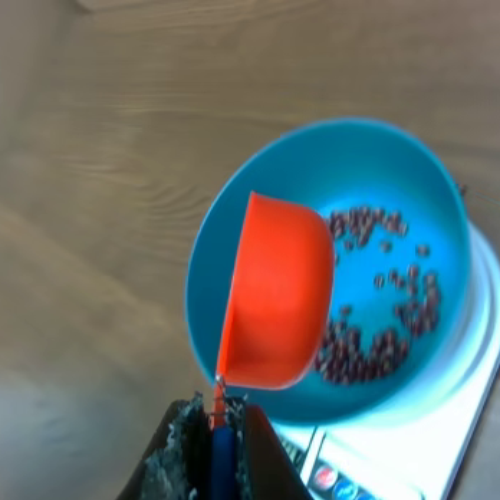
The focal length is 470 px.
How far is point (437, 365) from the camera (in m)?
0.240
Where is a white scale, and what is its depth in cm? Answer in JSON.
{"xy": [380, 466], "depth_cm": 26.6}
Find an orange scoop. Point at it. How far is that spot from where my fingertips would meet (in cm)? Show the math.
Where the fingertips would meet: at (229, 427), depth ~ 9.5 cm
Orange scoop: at (283, 265), depth ~ 12.9 cm
Ahead = object depth - fingertip depth = 12.9 - 9.5 = 3.4 cm
Right of the fingertips ~ 1.5 cm
Down from the fingertips ~ -3.2 cm
Distance = sqrt(ahead**2 + right**2 + down**2) = sqrt(3.4**2 + 1.5**2 + (-3.2)**2) = 4.9 cm
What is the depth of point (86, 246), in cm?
58.1
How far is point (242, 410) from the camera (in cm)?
8.5
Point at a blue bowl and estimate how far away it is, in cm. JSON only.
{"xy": [346, 163], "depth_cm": 28.1}
